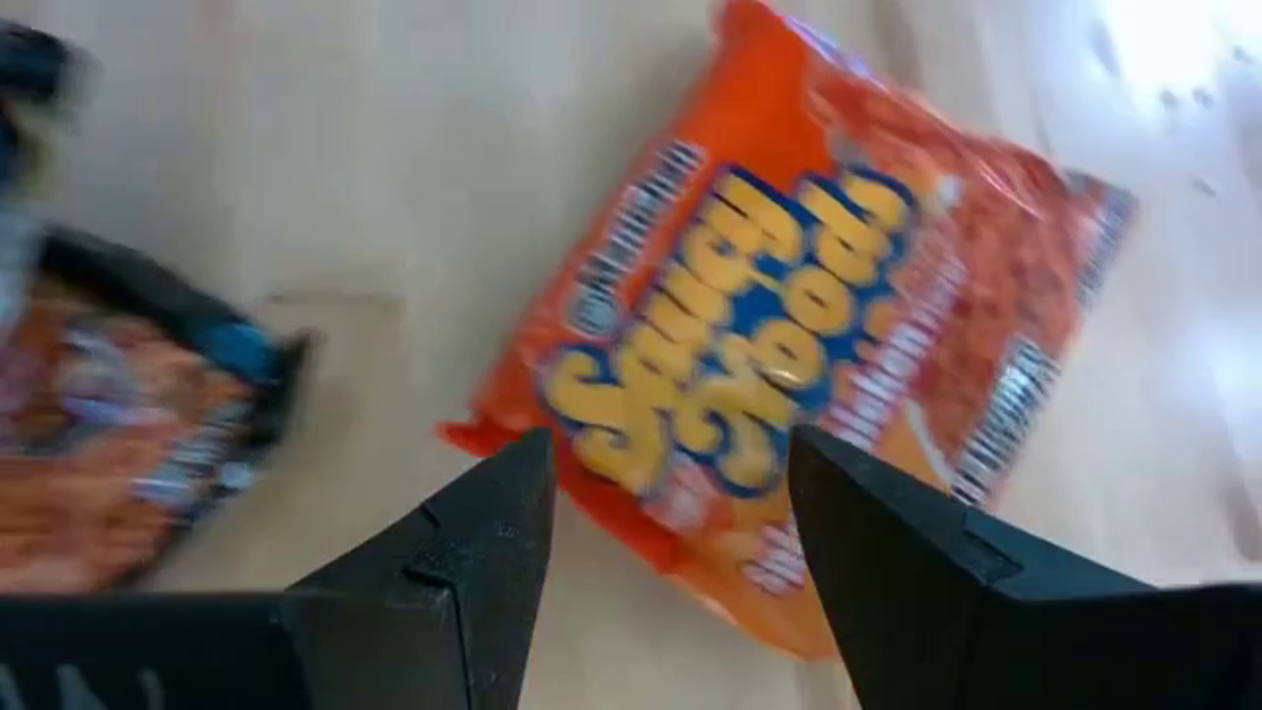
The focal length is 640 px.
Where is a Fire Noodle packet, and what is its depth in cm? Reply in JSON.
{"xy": [835, 267], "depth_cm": 13.5}
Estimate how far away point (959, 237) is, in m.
0.14
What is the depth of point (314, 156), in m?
0.17
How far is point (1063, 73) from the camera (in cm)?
19.3
